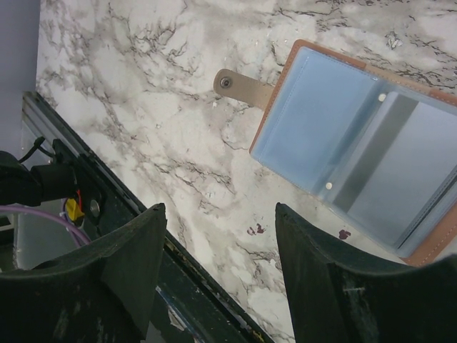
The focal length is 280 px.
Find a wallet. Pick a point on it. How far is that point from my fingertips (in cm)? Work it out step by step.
Where the fingertips would meet: pixel (219, 210), depth ≈ 14.9 cm
Wallet: pixel (359, 135), depth ≈ 19.4 cm
Forward = object depth − fingertip depth = 19.4 − 14.9 = 4.5 cm
Right of the fingertips ≈ 9.5 cm
Down from the fingertips ≈ -4.6 cm
Total distance = √(forward² + right² + down²) = √(4.5² + 9.5² + (-4.6)²) = 11.5 cm
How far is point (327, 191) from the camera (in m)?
0.212
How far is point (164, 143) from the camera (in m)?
0.343
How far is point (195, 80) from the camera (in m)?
0.297
